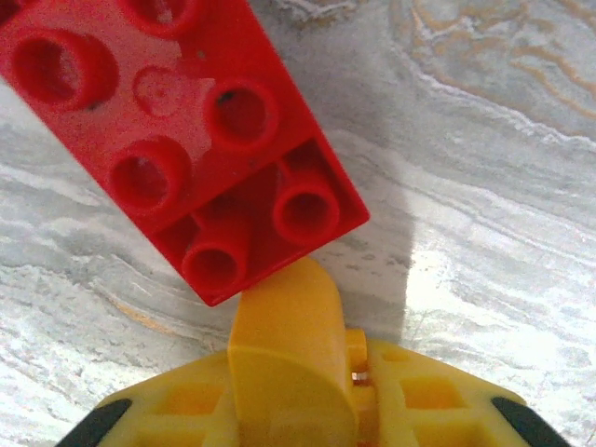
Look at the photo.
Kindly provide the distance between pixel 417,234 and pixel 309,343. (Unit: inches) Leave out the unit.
1.4
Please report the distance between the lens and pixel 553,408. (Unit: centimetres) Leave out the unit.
10.7
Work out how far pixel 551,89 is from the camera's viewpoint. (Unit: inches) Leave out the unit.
2.7
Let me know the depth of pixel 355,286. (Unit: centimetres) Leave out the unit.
8.5
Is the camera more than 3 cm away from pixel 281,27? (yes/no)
Yes
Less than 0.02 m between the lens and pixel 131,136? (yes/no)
No
